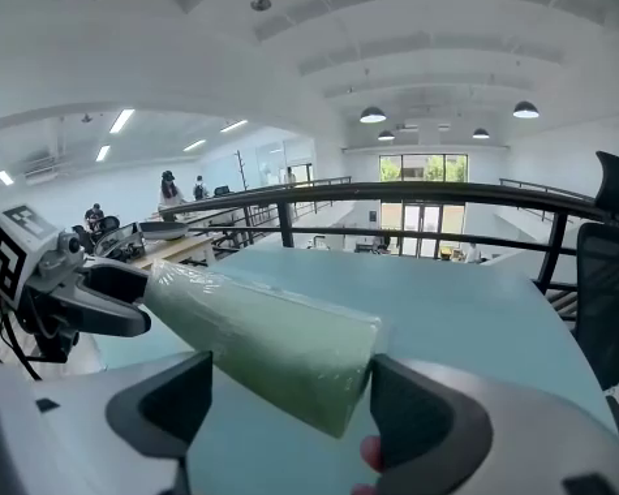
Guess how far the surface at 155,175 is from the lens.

The distance between the lens and the surface at 155,175 is 478.2 centimeters.

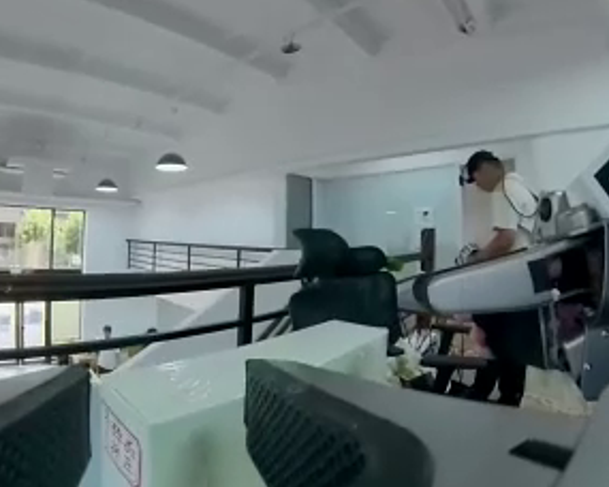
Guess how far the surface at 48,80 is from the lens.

The distance between the lens and the surface at 48,80 is 324.3 centimeters.

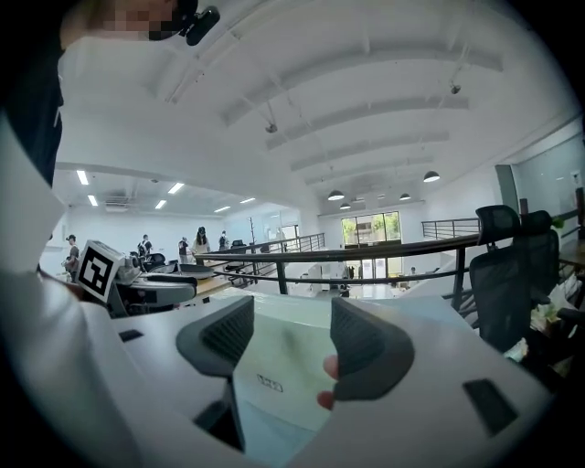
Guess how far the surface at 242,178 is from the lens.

The distance between the lens and the surface at 242,178 is 290.9 centimeters.

